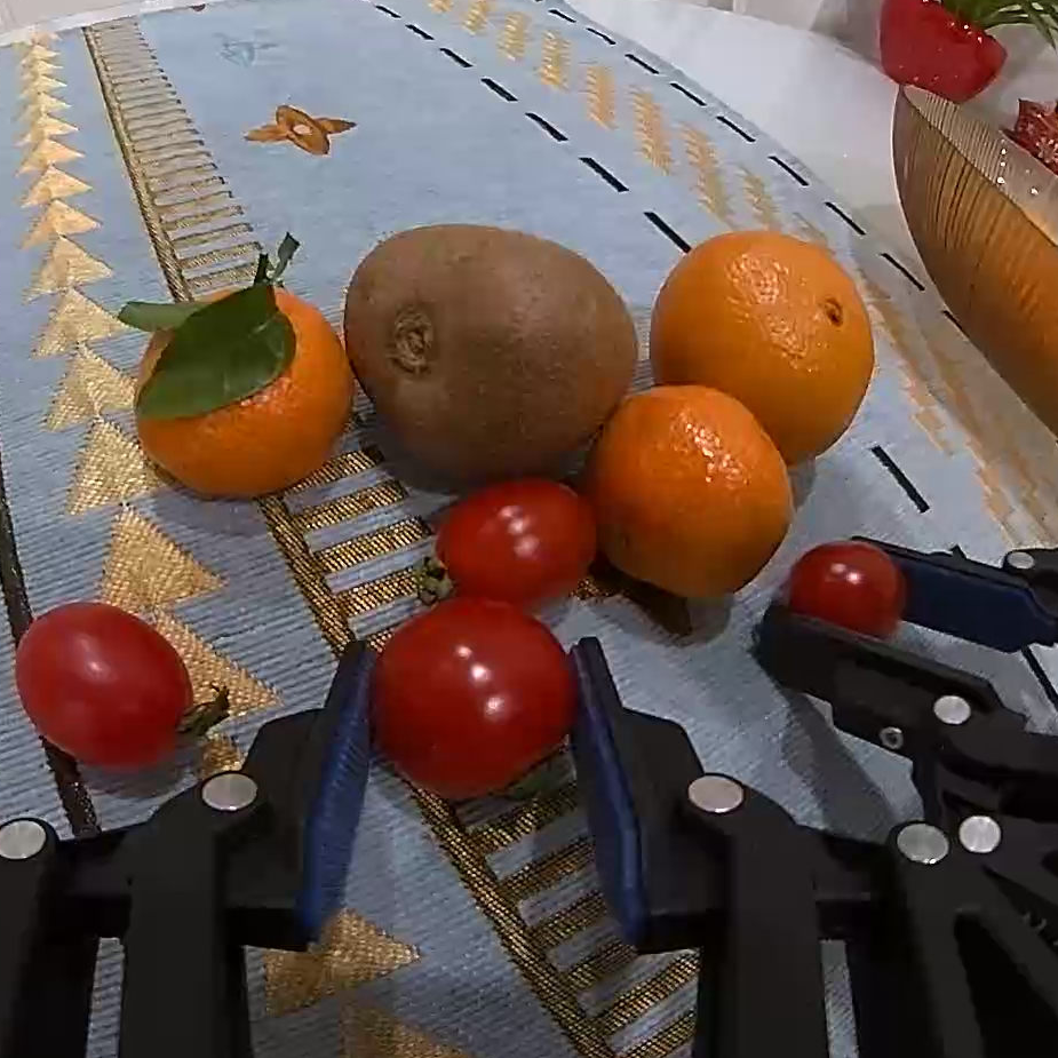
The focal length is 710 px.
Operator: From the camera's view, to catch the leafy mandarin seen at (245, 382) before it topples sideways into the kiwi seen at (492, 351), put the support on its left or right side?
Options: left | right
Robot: right
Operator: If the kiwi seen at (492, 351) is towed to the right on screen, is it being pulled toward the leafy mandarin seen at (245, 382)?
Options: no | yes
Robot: no
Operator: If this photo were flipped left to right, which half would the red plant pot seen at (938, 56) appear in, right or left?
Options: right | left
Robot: left
